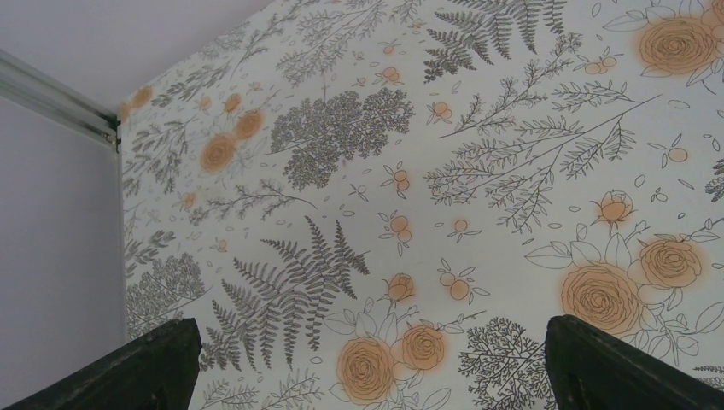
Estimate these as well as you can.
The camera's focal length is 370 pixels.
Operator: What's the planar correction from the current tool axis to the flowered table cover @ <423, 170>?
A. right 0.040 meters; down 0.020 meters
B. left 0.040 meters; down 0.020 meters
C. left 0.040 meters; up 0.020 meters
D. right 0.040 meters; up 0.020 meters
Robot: A.
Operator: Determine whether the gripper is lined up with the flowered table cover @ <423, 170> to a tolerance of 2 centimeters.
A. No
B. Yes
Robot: A.
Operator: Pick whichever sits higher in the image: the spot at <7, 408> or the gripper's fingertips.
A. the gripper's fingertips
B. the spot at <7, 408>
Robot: A.
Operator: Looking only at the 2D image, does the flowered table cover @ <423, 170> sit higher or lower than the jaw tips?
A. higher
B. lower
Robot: A.
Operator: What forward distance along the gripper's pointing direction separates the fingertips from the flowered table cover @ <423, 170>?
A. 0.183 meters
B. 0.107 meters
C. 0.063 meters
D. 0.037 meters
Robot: A.
